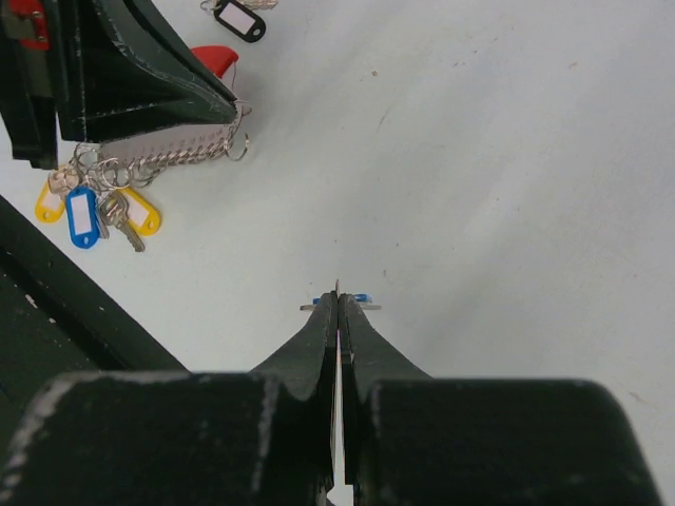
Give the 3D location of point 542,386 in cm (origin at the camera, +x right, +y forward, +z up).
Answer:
(1.7, 3.4, -1.1)

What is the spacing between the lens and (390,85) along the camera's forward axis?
0.954ft

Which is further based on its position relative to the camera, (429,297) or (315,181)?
(315,181)

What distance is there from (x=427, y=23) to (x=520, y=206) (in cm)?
14.8

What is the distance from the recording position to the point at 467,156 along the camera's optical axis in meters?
0.273

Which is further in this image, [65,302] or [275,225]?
[65,302]

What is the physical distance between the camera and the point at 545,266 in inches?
9.99

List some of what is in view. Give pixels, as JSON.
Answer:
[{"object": "key", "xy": [362, 298]}]

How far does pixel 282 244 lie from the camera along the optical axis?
28.7 cm

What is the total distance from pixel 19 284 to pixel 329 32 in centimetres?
30.9

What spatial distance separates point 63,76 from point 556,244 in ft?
0.871

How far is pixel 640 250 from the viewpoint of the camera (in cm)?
24.5

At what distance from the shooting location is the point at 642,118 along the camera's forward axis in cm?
25.7

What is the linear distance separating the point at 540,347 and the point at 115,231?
0.308 metres

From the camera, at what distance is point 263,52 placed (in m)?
0.313

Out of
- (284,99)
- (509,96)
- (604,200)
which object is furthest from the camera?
(284,99)

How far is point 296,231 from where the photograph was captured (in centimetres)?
28.6

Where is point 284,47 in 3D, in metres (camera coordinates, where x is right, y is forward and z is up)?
(-0.044, 0.311, 0.158)
